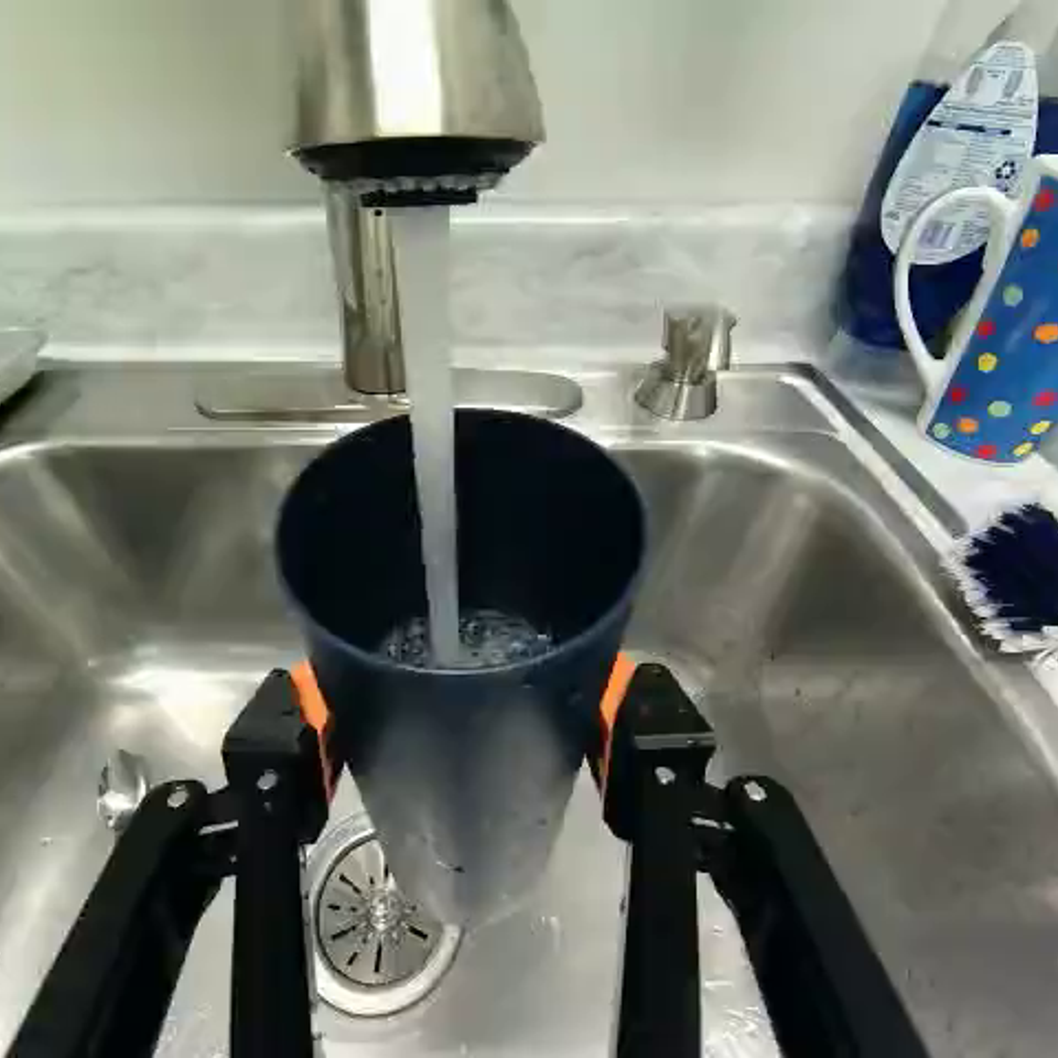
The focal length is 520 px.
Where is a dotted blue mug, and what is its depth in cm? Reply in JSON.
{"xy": [1050, 318], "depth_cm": 22.6}
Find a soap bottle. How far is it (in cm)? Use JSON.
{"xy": [992, 100], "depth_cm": 23.6}
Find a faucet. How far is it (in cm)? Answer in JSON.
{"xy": [419, 111], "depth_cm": 8.3}
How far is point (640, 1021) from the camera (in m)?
0.08
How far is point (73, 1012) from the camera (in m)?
0.08
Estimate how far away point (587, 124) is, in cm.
31.3
